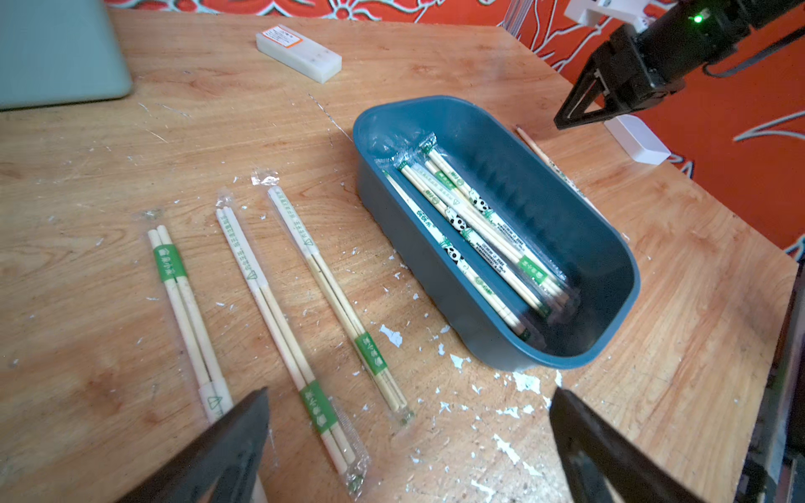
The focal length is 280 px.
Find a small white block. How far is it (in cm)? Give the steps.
Pixel: (281, 42)
Edges: (261, 32), (336, 72)
Apparent span = sqrt((336 - 261)**2 + (72 - 32)**2) = 85 px
Physical span ~ 10.3 cm
Distance from the camera = focal length * physical span / apparent span = 280 * 10.3 / 85 = 33.9 cm
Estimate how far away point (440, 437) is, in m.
0.184
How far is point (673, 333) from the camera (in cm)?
29.4
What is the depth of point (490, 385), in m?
0.212
